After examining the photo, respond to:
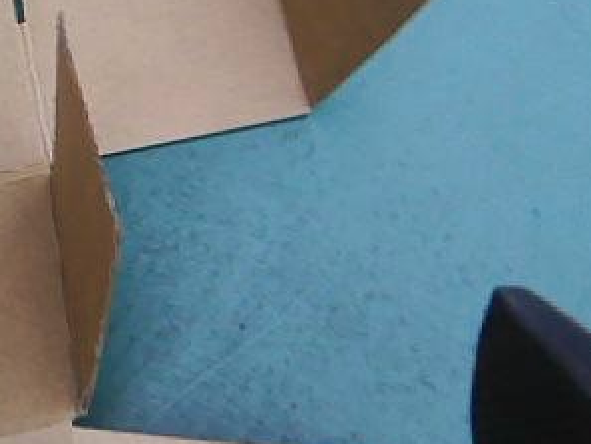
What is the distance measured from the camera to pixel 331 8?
0.355 meters

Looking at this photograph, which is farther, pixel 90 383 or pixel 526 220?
pixel 526 220

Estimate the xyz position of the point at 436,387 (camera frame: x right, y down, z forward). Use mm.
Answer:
(49, 57, 366)

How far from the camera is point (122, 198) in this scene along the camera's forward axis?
36.8cm

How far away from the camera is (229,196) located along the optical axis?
0.373 metres

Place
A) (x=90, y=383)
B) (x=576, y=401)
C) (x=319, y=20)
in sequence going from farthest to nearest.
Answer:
(x=319, y=20)
(x=90, y=383)
(x=576, y=401)

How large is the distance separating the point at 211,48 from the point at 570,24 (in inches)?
5.73

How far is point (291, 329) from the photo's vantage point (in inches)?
14.35

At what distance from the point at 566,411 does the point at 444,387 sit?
0.268m

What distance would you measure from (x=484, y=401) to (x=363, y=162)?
0.263 m

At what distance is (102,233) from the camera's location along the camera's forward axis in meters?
0.272

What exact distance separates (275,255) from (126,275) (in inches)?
2.19

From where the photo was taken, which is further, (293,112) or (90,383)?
(293,112)

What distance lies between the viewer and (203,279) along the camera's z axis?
365 millimetres

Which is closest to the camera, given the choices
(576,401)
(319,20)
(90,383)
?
(576,401)

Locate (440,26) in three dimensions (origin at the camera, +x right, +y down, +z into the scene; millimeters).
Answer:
(59, -79, 403)

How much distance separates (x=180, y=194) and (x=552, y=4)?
172mm

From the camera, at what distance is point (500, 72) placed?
40.1 centimetres

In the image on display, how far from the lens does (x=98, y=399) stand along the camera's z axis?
350 mm

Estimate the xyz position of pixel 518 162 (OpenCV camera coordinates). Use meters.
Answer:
(0.085, -0.024, 0.392)

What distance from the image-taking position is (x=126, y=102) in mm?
375

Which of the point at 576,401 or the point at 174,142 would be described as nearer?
the point at 576,401

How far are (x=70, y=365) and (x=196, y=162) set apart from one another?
0.292ft
